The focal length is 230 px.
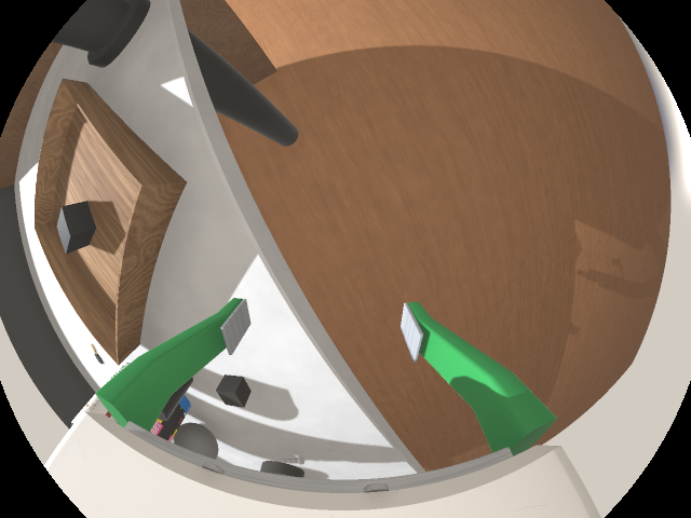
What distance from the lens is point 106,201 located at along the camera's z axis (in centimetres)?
11.6

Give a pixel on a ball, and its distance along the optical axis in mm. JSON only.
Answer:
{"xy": [197, 439], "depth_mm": 172}

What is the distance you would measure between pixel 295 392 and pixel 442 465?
9.318ft

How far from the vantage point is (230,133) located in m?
0.742

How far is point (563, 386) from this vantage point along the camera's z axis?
1.261m

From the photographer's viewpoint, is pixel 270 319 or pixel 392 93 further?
pixel 392 93

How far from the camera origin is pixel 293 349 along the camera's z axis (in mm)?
153

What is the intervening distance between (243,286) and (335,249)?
750 mm

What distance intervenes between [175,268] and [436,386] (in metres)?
1.415

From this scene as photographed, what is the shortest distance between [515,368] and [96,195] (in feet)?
6.162

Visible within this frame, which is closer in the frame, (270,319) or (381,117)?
(270,319)

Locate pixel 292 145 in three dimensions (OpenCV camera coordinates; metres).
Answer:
(-0.200, -0.425, 0.762)

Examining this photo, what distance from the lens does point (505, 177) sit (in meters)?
0.766

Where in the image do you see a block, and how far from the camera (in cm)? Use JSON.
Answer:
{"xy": [233, 391], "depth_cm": 14.9}

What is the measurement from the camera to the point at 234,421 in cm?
19.5

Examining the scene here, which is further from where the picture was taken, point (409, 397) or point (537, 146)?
point (409, 397)

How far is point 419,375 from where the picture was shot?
1.094 m

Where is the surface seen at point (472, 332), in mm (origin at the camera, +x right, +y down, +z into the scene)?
(652, 380, 1004)

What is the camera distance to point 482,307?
0.957 meters
